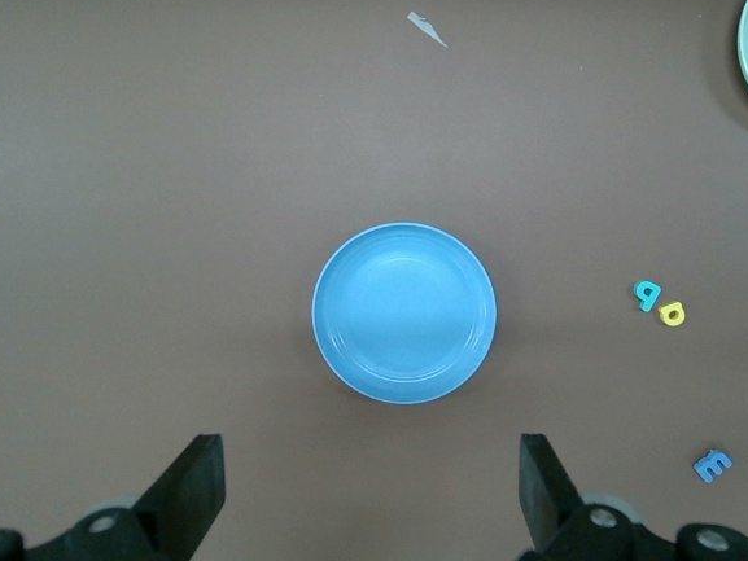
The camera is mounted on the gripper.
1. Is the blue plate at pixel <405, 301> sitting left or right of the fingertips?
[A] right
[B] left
A
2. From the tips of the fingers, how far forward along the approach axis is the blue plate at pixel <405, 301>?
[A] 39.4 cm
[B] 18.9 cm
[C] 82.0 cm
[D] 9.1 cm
A
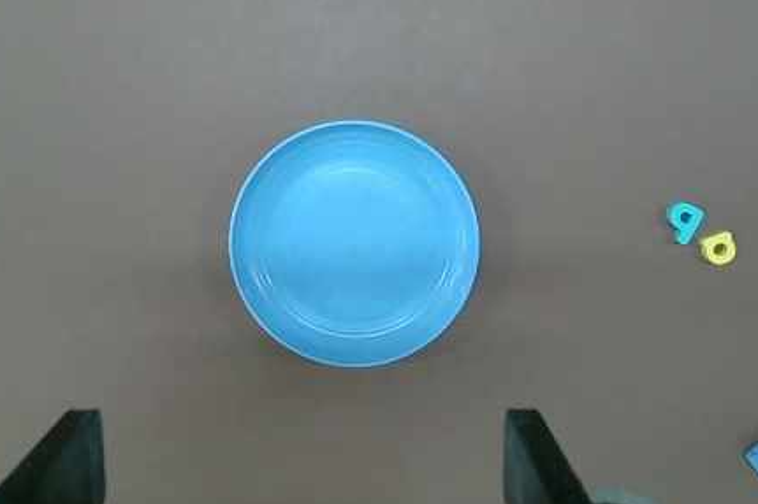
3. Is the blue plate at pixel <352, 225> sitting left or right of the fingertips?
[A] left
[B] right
B
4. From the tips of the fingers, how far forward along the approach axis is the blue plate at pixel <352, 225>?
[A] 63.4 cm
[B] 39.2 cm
B
